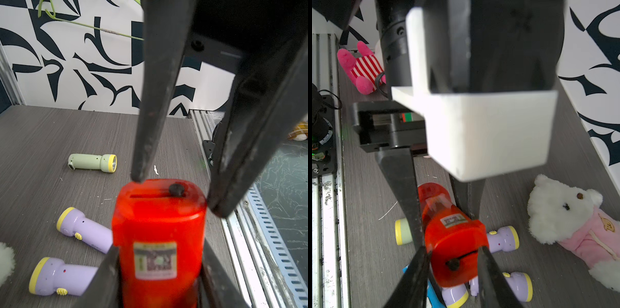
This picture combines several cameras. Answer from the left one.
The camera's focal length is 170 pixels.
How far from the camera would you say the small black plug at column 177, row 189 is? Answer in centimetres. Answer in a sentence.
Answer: Seen from the camera, the small black plug at column 177, row 189 lies at a depth of 7.3 cm.
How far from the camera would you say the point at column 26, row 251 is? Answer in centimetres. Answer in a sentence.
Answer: Seen from the camera, the point at column 26, row 251 lies at a depth of 33.1 cm.
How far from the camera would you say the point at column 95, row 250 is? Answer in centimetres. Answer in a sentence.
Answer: Seen from the camera, the point at column 95, row 250 lies at a depth of 34.1 cm.
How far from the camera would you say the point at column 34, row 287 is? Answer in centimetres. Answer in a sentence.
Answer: Seen from the camera, the point at column 34, row 287 lies at a depth of 26.1 cm.
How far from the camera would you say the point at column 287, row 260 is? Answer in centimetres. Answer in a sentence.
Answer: Seen from the camera, the point at column 287, row 260 lies at a depth of 35.5 cm.
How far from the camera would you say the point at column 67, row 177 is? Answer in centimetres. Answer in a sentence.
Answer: Seen from the camera, the point at column 67, row 177 lies at a depth of 46.1 cm.
